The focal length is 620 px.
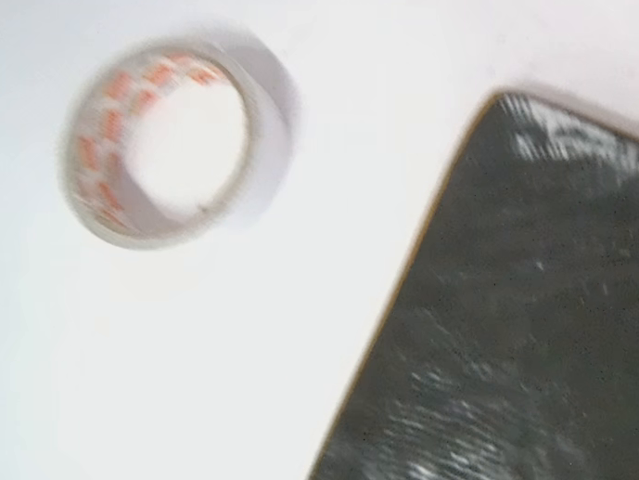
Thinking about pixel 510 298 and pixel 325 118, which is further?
pixel 325 118

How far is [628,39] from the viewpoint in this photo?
0.254 meters

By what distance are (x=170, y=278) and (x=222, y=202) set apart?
46 mm

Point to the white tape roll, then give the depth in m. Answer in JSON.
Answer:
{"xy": [176, 141], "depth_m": 0.324}

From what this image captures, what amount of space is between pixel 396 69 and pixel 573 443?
0.572ft

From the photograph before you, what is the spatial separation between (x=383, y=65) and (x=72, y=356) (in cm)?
18.6

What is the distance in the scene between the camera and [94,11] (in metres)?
0.361

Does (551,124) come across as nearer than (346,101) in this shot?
Yes

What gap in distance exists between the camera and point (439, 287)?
0.835 feet

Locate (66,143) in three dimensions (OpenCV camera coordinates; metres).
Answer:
(-0.105, -0.041, 0.321)

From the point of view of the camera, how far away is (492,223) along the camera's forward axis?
9.89 inches

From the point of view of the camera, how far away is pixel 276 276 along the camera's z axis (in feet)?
0.964

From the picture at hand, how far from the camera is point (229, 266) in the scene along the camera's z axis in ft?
0.994

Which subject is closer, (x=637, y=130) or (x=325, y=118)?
(x=637, y=130)

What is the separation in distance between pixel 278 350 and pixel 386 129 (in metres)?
0.103

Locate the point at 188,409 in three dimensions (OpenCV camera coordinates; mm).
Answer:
(-51, 68, 297)

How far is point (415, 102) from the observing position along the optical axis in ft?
0.938

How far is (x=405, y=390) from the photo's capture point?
9.97 inches
